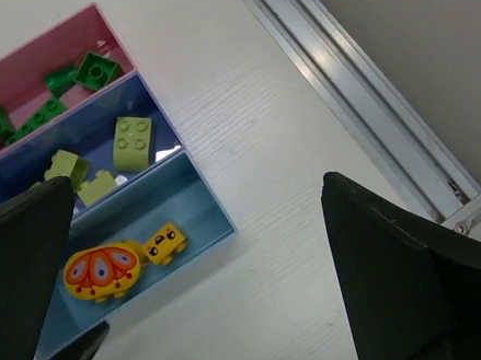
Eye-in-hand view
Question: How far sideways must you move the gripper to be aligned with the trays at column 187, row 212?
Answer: 15 mm left

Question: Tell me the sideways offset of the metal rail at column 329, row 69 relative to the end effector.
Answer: 122 mm right

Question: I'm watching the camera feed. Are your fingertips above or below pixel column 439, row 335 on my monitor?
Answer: above

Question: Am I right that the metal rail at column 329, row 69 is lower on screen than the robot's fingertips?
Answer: no

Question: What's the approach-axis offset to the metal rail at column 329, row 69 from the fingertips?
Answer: 237 mm

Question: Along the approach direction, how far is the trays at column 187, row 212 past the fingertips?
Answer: 108 mm

